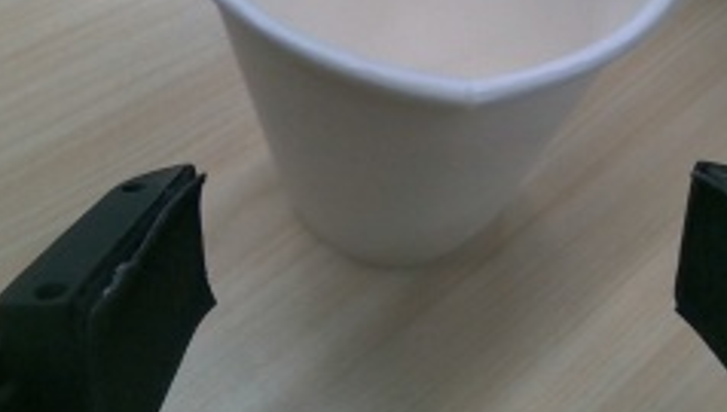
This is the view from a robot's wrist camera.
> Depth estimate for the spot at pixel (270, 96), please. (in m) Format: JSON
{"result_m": 0.113}
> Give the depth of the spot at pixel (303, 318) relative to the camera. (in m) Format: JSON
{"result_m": 0.169}
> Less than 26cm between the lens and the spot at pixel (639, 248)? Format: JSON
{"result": true}
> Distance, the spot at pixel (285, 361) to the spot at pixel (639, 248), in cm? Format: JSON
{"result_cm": 10.0}
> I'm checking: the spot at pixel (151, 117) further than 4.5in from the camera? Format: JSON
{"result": true}
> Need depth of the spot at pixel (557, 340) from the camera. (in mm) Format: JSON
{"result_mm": 169}
